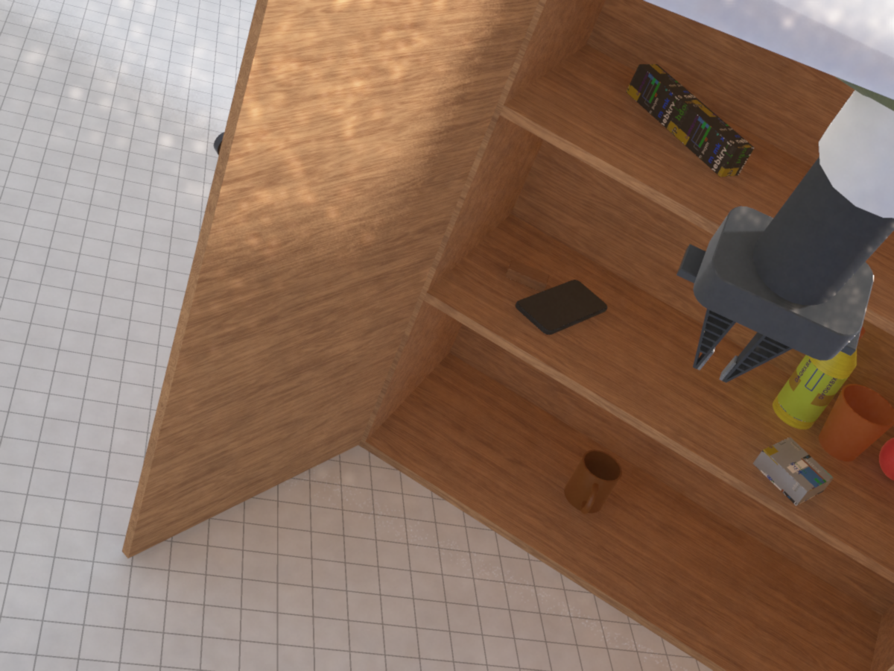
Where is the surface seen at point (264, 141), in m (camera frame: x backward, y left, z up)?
(-1.142, 0.182, 0.193)

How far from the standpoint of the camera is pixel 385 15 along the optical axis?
3.778 ft

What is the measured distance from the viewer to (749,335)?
1753mm

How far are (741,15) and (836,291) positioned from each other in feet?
0.94

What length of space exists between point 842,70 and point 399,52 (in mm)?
916

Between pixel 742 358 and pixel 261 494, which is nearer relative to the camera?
pixel 742 358

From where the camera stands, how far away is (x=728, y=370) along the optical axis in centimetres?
62.6

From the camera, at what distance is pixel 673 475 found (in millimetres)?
1933

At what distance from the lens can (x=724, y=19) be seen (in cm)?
27.3

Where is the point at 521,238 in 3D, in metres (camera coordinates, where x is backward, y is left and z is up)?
(-1.796, -0.117, 0.152)

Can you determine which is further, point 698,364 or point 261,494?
point 261,494

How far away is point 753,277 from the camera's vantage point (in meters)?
0.54

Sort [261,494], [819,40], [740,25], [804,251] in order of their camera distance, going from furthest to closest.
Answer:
[261,494] → [804,251] → [819,40] → [740,25]

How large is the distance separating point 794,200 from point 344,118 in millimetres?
773

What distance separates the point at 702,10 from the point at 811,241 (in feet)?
0.85

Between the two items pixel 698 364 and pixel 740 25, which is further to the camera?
pixel 698 364

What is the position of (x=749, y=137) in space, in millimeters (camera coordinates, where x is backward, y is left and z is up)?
(-1599, -422, 275)

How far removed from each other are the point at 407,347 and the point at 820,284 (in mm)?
1190

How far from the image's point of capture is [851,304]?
0.55 meters

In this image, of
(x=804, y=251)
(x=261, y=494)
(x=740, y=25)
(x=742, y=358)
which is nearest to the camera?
(x=740, y=25)

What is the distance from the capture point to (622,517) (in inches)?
72.86

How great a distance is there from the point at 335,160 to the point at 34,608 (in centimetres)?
66.5

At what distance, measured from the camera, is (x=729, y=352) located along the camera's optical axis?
1.75m
